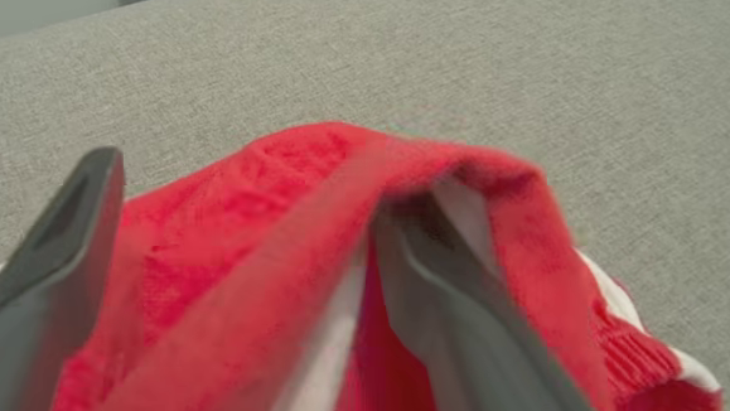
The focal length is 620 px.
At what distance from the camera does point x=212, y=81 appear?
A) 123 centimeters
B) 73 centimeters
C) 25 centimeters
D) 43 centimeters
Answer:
C) 25 centimeters
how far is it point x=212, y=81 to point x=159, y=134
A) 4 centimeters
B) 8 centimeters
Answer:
A) 4 centimeters
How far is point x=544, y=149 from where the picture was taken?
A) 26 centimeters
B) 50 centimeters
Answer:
A) 26 centimeters
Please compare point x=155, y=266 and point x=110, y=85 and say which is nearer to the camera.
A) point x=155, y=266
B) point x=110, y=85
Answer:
A) point x=155, y=266
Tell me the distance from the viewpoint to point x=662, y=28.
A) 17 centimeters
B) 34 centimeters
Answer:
B) 34 centimeters
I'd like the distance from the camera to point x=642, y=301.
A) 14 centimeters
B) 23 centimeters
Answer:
B) 23 centimeters
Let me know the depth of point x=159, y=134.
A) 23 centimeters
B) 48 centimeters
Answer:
A) 23 centimeters
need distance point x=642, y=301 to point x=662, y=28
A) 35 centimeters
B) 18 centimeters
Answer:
B) 18 centimeters
